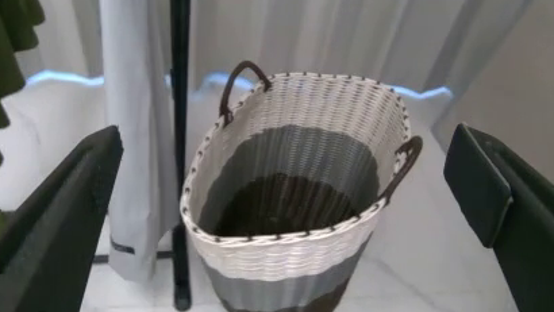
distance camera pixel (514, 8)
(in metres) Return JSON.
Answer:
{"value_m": 1.54}
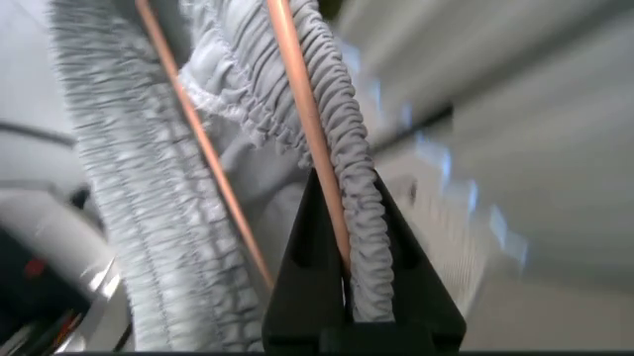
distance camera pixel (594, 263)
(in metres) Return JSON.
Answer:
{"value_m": 1.34}
